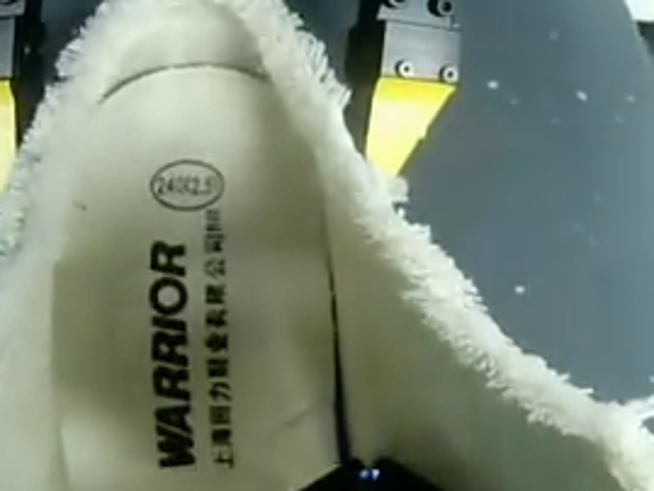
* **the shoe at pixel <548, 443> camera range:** 7 centimetres.
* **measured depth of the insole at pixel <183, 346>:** 11 centimetres.
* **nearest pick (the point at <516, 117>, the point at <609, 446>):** The point at <609, 446>.
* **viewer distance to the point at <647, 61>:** 21 centimetres.
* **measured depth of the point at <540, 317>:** 16 centimetres.
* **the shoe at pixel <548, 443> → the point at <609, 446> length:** 1 centimetre.
